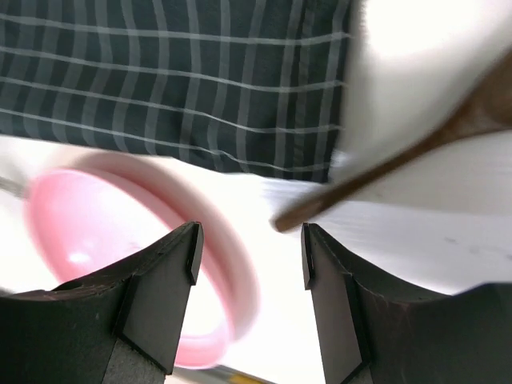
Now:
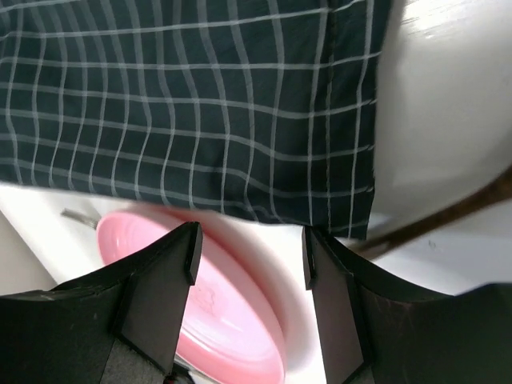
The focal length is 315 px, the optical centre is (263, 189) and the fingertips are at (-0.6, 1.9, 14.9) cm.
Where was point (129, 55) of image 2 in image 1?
out of view
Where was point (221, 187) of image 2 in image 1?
[180, 130]
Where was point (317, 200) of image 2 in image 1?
[284, 138]
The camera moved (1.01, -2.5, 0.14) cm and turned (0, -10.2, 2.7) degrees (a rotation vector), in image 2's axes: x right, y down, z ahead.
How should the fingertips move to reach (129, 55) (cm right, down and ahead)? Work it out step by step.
In image 1: out of view, so can't triangulate
Depth by eye ~ 15.7 cm
Right of the camera ~ -6.8 cm
Down from the camera ~ -6.8 cm
From the fingertips = (right, down, depth) - fingertips = (-6.8, -6.8, 15.7) - (-0.6, 1.9, 14.9) = (-6.2, -8.7, 0.8) cm
Is that point where the fingertips would close? no
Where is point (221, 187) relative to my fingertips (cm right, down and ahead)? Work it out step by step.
In image 1: (180, 130)
Lens distortion: small
Without the rotation = (180, 130) rotated by (0, 10.2, -2.7) degrees = (235, 134)
Shift in y = 134 - 187 = -53 px
Pixels from centre = 134 - 189 = -55 px
Depth = (focal length * move down - pixels from centre * move ahead) / shift = (315 * (-2.5) - (-55) * 0.14) / (-53) = (-787.5 - (-7.7)) / (-53) = -779.8 / (-53) = 14.7 cm
Right of the camera = (x - centre x) * depth / focal length = (221 - 263) * 14.7 / 315 = -2.0 cm
Down from the camera = (y - centre y) * depth / focal length = (187 - 189) * 14.7 / 315 = -0.1 cm
From the fingertips = (right, down, depth) - fingertips = (-2.0, -0.1, 14.7) - (-0.6, 1.9, 14.9) = (-1.4, -2.0, -0.2) cm
Is that point where the fingertips would close? maybe
